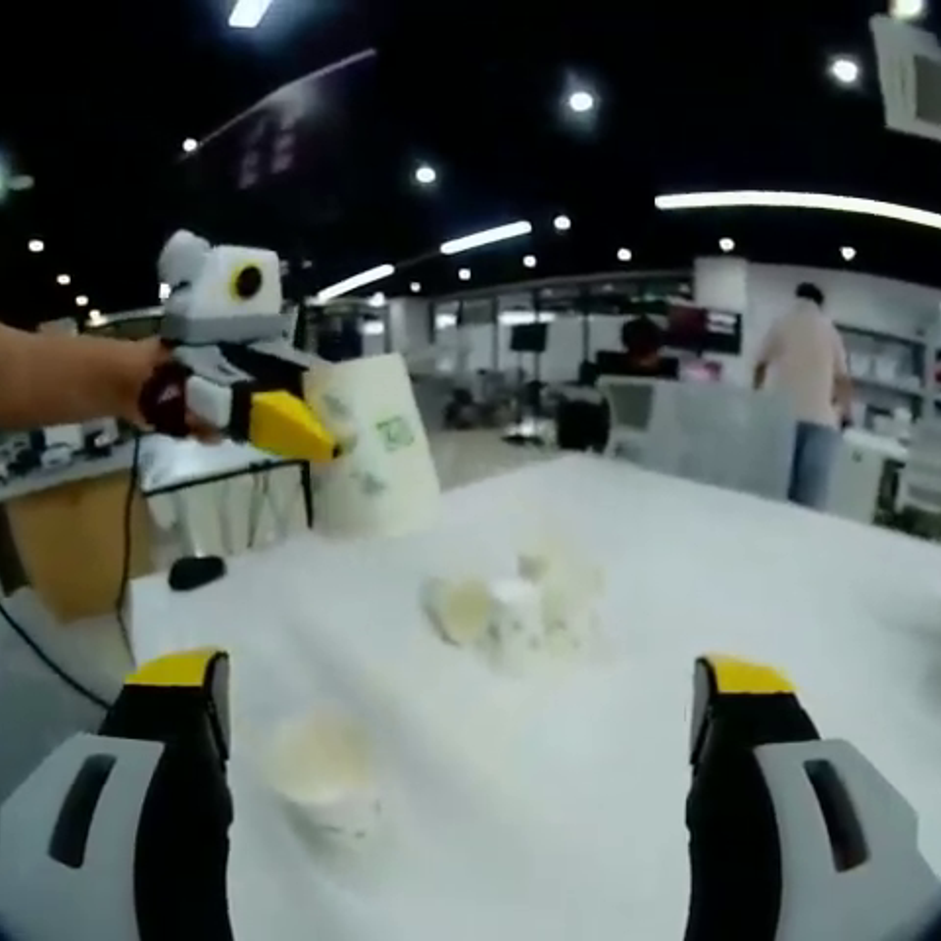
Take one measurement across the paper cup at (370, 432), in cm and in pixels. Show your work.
Actual size ≈ 8.0 cm
Edge pixels: (365, 359), (378, 536)
Apparent size = √((378 - 365)² + (536 - 359)²) = 177 px
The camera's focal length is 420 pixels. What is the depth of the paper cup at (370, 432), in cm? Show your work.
Distance from the camera = focal length × actual size / apparent size = 420 × 8.0 / 177 = 19.0 cm
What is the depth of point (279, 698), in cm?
33.2
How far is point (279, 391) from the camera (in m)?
0.186
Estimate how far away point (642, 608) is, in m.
0.471
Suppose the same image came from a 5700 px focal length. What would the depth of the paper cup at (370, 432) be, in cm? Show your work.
Distance from the camera = focal length × actual size / apparent size = 5700 × 8.0 / 177 = 257.6 cm
